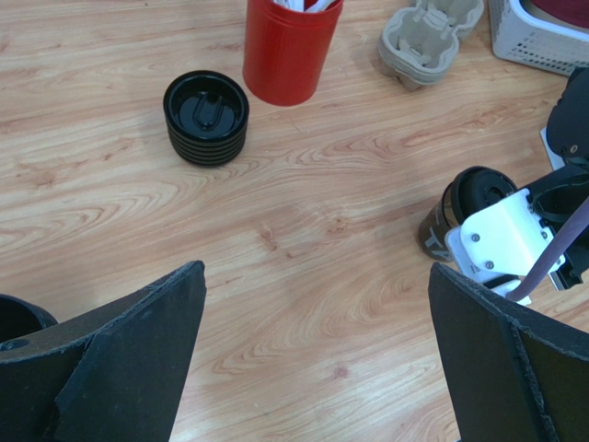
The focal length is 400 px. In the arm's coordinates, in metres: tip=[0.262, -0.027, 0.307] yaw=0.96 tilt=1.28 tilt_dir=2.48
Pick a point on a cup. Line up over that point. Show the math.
Cup: pixel (289, 34)
Spot straight below the gripper: (264, 348)
Error right in the image ≈ -0.003 m
Error up in the image ≈ 0.311 m
Image right, in the arm's axes = (cos(yaw), sin(yaw)) = (cos(0.96), sin(0.96)) = (0.574, 0.819)
Image up, in the arm's axes = (-sin(yaw), cos(yaw)) = (-0.819, 0.574)
Move = error right × image right + error up × image up = -0.003 × (0.574, 0.819) + 0.311 × (-0.819, 0.574) = (-0.256, 0.176) m
Target = tip + move = (0.262, -0.027) + (-0.256, 0.176) = (0.006, 0.149) m
Distance to move = √((-0.256)² + 0.176²) = 0.311 m
Already lined up (within 0.02 m)? 0.311 ≥ 0.02, so no
